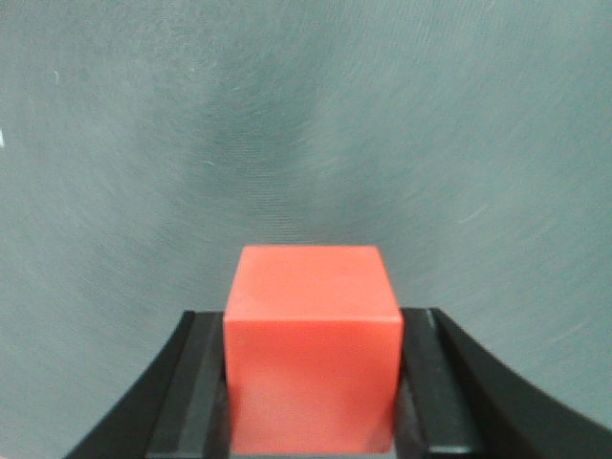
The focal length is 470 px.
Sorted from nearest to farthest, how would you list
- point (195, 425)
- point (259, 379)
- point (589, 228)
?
point (195, 425)
point (259, 379)
point (589, 228)

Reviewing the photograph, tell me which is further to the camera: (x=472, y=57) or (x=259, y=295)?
(x=472, y=57)

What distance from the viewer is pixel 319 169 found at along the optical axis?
236 mm

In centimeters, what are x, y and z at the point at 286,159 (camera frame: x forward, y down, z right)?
(23.8, -2.8, -1.0)

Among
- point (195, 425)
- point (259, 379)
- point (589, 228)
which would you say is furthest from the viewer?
point (589, 228)

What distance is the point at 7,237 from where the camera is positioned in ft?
0.795

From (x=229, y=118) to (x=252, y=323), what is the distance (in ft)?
0.551

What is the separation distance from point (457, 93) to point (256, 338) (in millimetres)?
187

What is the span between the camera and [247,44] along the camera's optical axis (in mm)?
248

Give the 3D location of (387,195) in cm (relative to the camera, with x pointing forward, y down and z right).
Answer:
(23.4, -0.9, 4.0)

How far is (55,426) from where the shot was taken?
0.230 metres

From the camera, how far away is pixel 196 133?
0.799 feet

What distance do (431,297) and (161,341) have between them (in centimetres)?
13.3

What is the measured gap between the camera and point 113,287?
0.236 m

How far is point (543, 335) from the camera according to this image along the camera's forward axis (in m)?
0.228

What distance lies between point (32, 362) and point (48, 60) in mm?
156

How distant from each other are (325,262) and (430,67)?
0.161m

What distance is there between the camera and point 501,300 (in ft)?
0.742

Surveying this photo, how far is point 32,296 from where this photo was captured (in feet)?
0.779

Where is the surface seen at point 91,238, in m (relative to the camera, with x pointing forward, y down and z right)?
(0.240, 0.012, -0.109)

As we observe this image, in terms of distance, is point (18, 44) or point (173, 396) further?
point (18, 44)

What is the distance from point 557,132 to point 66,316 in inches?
10.18

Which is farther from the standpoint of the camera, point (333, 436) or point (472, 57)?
point (472, 57)
